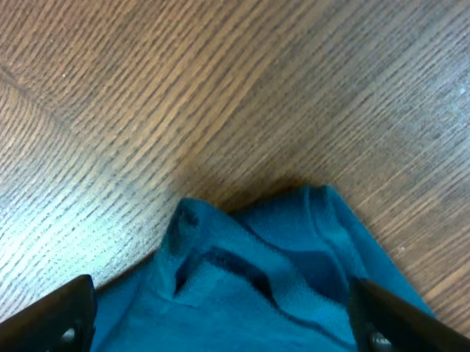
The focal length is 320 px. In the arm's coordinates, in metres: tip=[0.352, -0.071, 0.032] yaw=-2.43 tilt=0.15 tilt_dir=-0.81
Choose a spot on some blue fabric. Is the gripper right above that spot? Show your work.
Blue fabric: at (238, 288)
Going straight down, the gripper lands at: (228, 247)
Offset right in the picture ≈ 0.004 m
Offset up in the picture ≈ -0.018 m
Picture right, in the arm's axes = (cos(yaw), sin(yaw)) = (cos(-2.43), sin(-2.43)) = (-0.757, -0.653)
Picture up, in the arm's axes = (-sin(yaw), cos(yaw)) = (0.653, -0.757)
Move = offset right * picture right + offset up * picture up = 0.004 * (-0.757, -0.653) + (-0.018) * (0.653, -0.757) = (-0.015, 0.011) m
Goal = tip + move = (0.352, -0.071) + (-0.015, 0.011) = (0.337, -0.060) m
Length of the move = sqrt((-0.015)^2 + 0.011^2) = 0.019 m
Lined up (within 0.02 m)? 0.019 < 0.02, so yes
